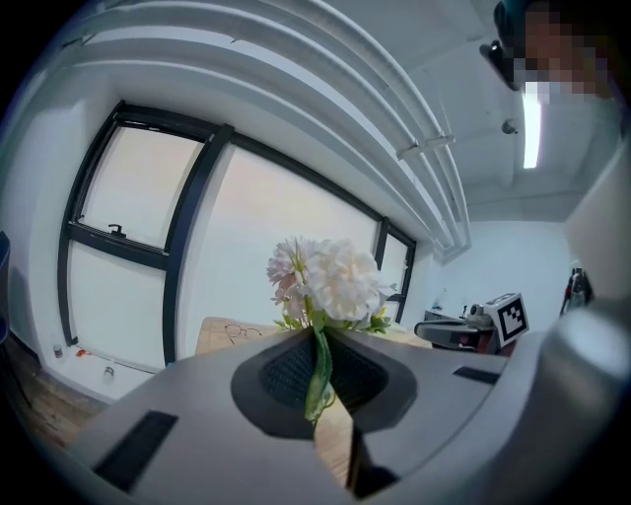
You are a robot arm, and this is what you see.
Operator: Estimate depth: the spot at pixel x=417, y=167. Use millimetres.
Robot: 926
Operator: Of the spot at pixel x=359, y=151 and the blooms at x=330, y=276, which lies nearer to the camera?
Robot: blooms at x=330, y=276
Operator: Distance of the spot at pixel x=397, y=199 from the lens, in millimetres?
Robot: 1218
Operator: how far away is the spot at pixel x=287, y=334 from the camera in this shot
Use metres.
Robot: 0.094
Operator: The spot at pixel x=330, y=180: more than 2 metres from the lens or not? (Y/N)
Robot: N
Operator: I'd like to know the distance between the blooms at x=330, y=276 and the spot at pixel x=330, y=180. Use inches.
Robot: 47.3
